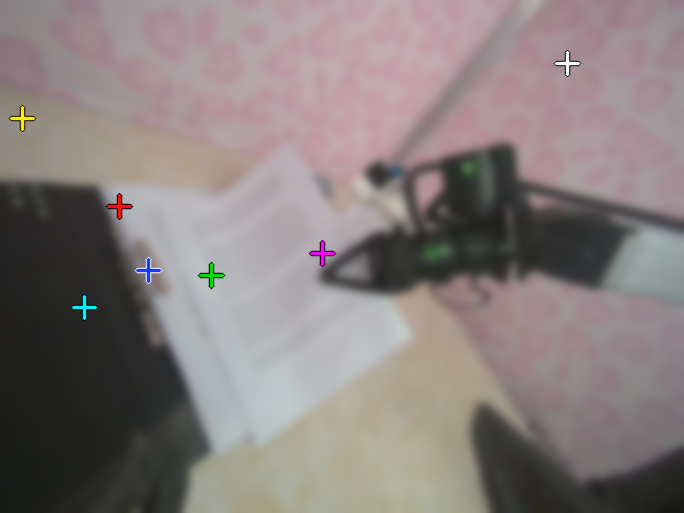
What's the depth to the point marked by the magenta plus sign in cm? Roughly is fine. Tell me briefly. Depth: 38 cm.
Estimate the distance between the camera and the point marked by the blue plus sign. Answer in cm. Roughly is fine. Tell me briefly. Maybe 29 cm.
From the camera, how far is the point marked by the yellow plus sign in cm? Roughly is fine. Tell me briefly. Looks like 32 cm.
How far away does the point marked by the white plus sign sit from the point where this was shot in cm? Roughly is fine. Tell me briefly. I'd say 65 cm.
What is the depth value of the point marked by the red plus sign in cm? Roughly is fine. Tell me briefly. 33 cm or so.
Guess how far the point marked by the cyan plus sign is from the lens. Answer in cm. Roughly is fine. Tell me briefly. It's roughly 25 cm from the lens.
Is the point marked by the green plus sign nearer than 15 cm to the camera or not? No
